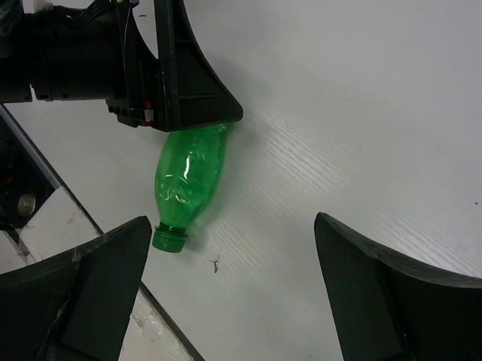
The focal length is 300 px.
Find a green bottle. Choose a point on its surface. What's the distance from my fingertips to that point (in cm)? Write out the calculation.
Where the fingertips would meet: pixel (231, 221), depth ~ 14.9 cm
Green bottle: pixel (190, 167), depth ~ 27.6 cm
Ahead = object depth - fingertip depth = 27.6 - 14.9 = 12.7 cm
Right of the fingertips ~ -4.3 cm
Down from the fingertips ~ -3.3 cm
Straight-line distance = sqrt(ahead**2 + right**2 + down**2) = sqrt(12.7**2 + (-4.3)**2 + (-3.3)**2) = 13.8 cm
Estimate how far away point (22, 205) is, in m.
0.386
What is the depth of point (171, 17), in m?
0.193
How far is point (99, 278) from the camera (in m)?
0.096
